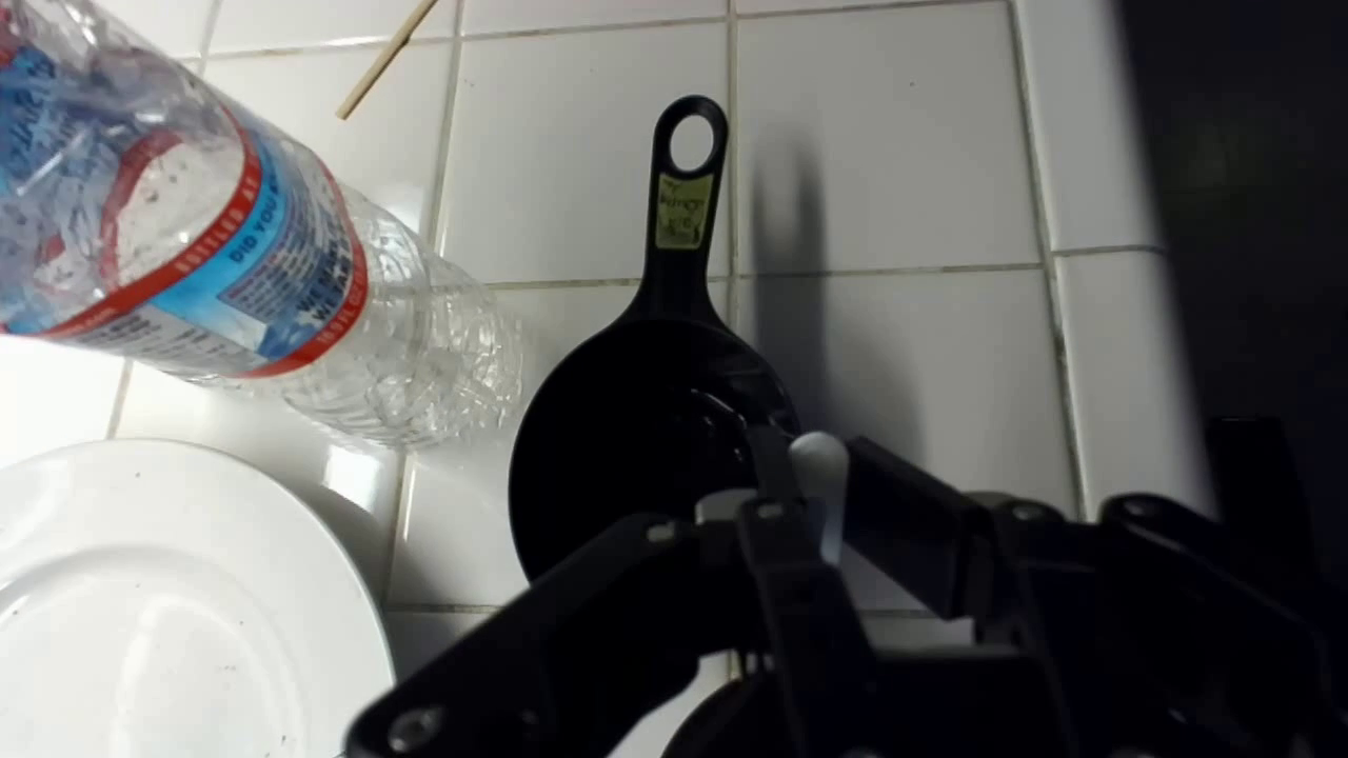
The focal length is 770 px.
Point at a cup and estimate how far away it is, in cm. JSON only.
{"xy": [632, 421], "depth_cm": 25.2}
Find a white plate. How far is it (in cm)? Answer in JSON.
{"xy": [170, 632], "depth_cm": 24.6}
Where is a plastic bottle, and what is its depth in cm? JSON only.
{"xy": [285, 253], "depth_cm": 14.4}
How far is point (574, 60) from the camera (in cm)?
30.7
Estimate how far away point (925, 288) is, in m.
0.26
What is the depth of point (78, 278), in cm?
12.5
